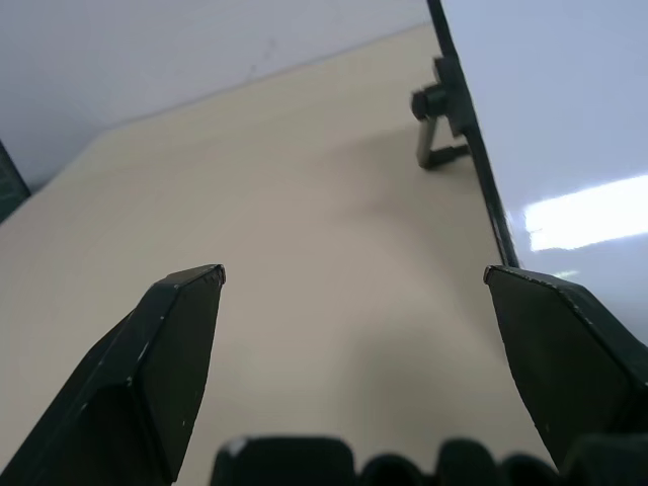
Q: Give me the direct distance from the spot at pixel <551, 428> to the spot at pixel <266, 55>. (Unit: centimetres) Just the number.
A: 58.4
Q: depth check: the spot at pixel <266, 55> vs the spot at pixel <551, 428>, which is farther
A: spot at pixel <266, 55>
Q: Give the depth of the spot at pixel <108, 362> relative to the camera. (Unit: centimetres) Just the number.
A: 6.1
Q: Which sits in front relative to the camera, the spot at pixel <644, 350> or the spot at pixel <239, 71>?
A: spot at pixel <644, 350>
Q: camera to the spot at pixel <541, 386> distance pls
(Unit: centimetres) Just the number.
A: 7.9
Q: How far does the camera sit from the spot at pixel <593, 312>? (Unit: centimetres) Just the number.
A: 7.0
